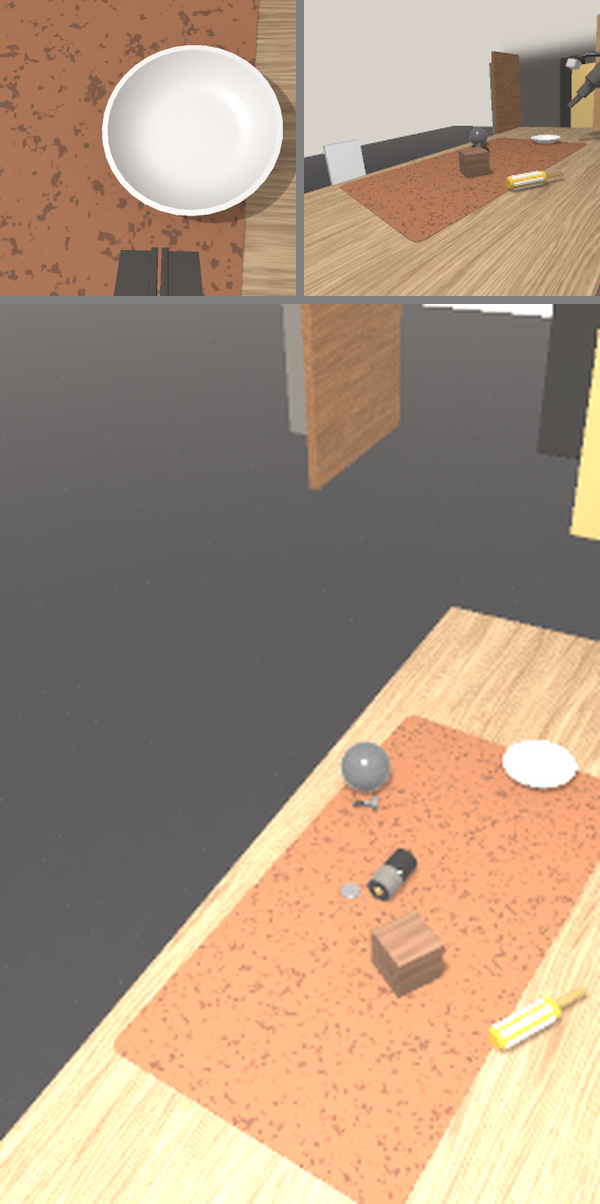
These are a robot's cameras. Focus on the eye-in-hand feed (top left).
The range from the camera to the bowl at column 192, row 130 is 24.2 cm.
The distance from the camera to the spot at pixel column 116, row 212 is 23.9 cm.
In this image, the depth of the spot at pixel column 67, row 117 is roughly 25.9 cm.
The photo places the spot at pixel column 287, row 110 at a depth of 24.3 cm.
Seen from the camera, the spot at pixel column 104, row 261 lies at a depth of 23.2 cm.
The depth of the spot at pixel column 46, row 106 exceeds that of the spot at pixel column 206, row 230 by 3.5 cm.
